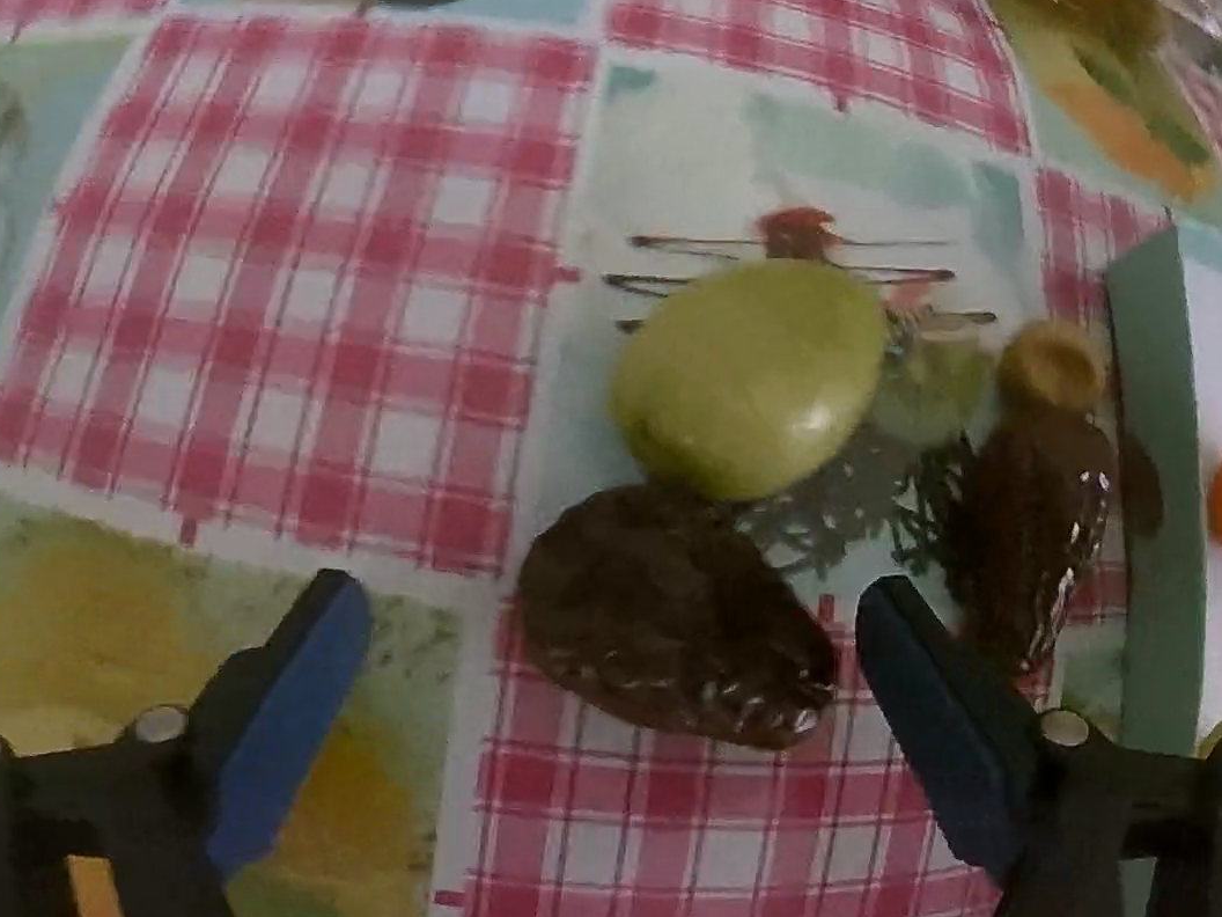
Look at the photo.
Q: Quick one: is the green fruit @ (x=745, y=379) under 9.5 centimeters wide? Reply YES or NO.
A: YES
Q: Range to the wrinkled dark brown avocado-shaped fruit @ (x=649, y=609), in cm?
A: 9.6 centimeters
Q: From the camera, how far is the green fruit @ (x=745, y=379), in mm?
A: 106 millimeters
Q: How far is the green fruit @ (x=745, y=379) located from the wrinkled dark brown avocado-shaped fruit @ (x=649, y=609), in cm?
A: 3.7 centimeters
